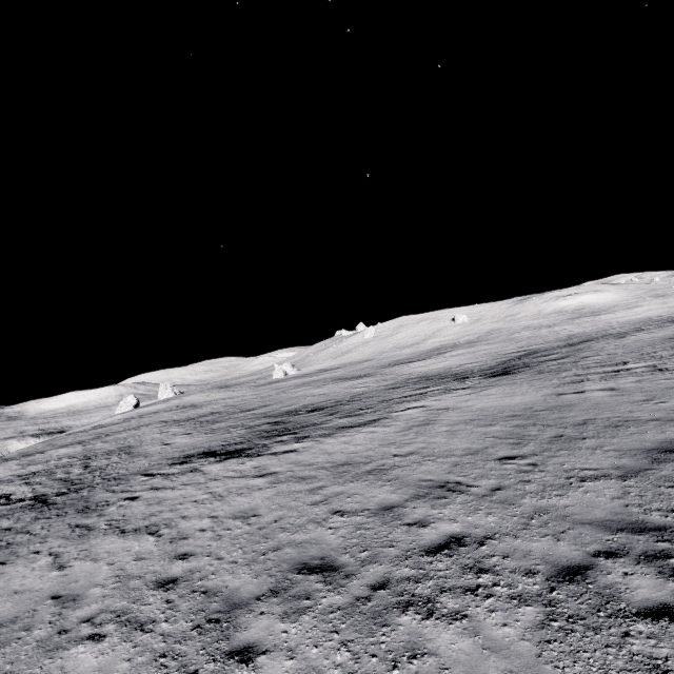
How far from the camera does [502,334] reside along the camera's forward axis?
188 ft

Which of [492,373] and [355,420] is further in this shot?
[492,373]

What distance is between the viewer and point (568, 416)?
12.6 meters

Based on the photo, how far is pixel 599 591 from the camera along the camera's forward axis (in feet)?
15.9

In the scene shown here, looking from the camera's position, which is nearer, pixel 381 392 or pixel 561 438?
pixel 561 438

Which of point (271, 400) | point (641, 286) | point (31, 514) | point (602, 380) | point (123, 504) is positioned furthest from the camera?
point (641, 286)

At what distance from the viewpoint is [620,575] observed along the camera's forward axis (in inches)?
199

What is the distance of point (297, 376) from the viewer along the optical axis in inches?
2714

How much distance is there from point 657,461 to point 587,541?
3.98m

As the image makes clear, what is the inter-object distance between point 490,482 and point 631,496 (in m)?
2.82

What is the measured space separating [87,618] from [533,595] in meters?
8.21

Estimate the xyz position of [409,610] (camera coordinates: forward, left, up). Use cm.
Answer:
(523, -112, -424)

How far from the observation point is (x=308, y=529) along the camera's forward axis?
8375mm

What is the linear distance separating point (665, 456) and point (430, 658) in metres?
7.92

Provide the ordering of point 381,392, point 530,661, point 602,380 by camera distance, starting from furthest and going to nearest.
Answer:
point 381,392 > point 602,380 > point 530,661

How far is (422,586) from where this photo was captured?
224 inches

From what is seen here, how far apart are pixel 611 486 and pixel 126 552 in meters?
12.2

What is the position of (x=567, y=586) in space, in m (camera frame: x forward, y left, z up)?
(5.07, -3.46, -3.74)

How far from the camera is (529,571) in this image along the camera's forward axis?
551cm

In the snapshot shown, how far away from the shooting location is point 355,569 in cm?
648

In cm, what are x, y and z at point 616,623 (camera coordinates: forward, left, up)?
(433, -359, -369)

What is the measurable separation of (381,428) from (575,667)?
42.2ft

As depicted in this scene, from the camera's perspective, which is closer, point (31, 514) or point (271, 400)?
point (31, 514)
